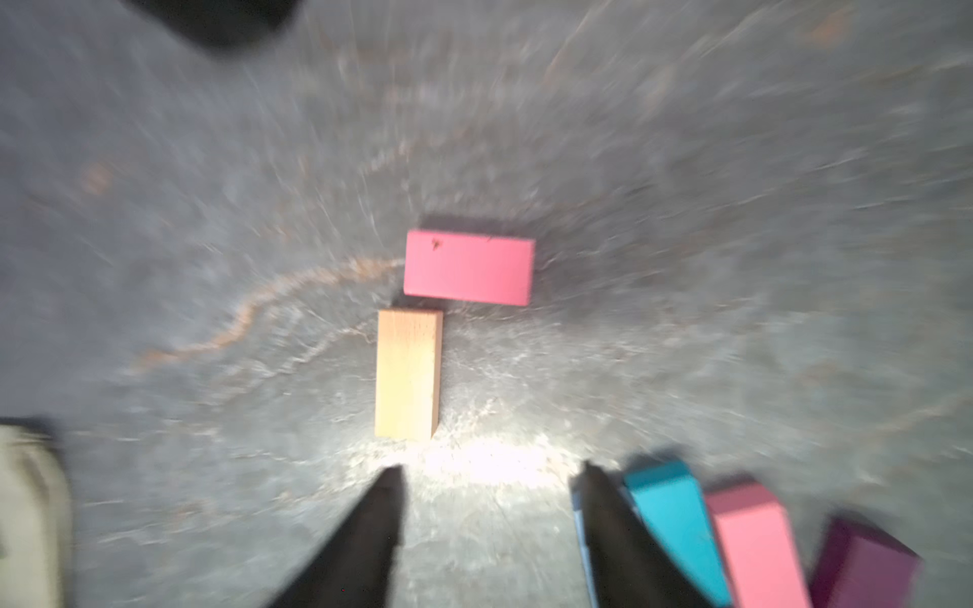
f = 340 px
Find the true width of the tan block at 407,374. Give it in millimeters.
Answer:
Approximately 32 millimeters
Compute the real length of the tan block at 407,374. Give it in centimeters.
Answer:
Approximately 6.1 centimeters
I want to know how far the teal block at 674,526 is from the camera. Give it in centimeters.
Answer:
Approximately 16.1 centimeters
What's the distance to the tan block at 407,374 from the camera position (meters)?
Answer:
Approximately 0.168 meters
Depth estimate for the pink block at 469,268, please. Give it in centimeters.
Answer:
Approximately 16.1 centimeters
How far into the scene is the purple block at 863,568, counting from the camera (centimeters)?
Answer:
Approximately 15.4 centimeters
